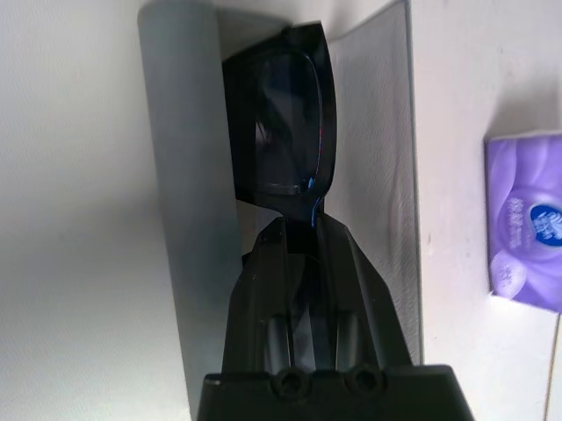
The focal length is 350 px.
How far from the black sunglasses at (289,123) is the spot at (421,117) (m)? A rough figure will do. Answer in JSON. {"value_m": 0.13}
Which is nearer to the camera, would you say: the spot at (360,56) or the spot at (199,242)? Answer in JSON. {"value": "spot at (199,242)"}
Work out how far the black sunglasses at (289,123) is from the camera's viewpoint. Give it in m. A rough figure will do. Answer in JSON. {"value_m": 0.12}
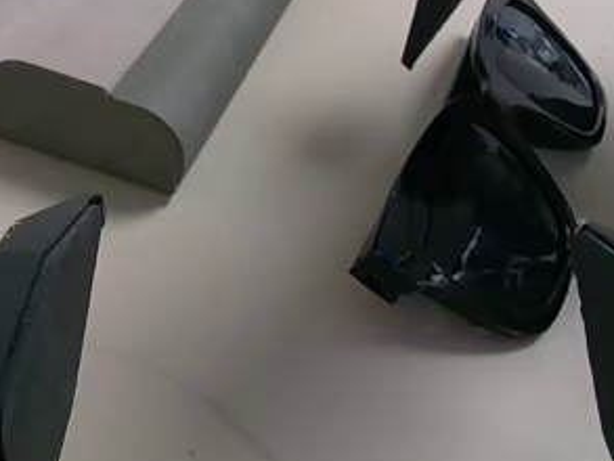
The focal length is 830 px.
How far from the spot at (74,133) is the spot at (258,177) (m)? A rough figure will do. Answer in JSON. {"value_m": 0.05}
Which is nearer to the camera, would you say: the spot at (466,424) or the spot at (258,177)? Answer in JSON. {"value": "spot at (466,424)"}
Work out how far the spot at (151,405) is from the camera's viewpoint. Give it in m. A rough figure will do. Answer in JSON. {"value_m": 0.18}
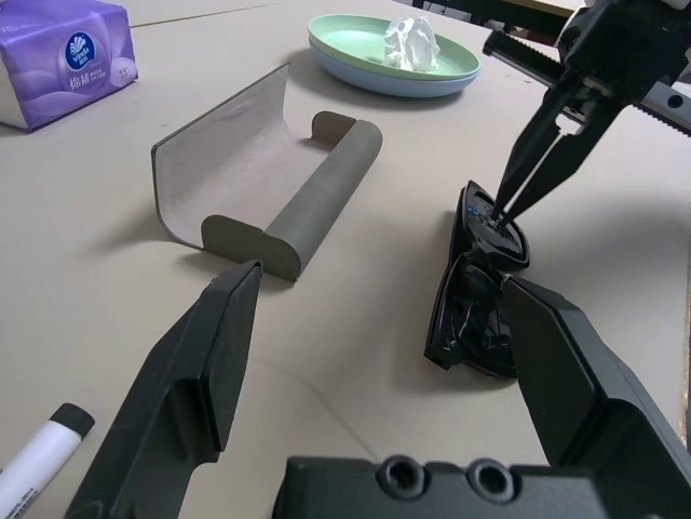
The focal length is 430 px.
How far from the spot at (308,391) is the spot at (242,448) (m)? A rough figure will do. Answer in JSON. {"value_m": 0.04}
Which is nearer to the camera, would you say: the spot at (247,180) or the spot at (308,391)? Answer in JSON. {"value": "spot at (308,391)"}
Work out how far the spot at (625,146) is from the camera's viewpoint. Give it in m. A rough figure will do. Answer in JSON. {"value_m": 0.42}
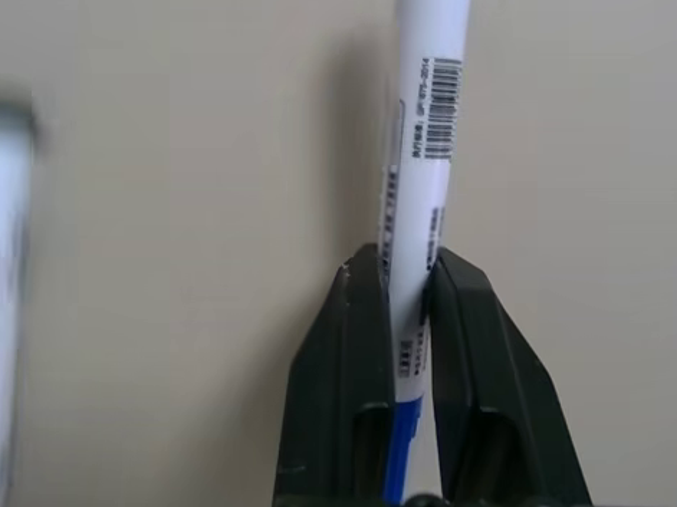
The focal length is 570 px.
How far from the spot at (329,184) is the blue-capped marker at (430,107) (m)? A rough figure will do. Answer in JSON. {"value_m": 0.04}
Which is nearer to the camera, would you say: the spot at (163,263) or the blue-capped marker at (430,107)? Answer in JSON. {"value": "blue-capped marker at (430,107)"}
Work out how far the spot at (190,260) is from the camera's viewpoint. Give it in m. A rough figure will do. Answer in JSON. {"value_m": 0.14}
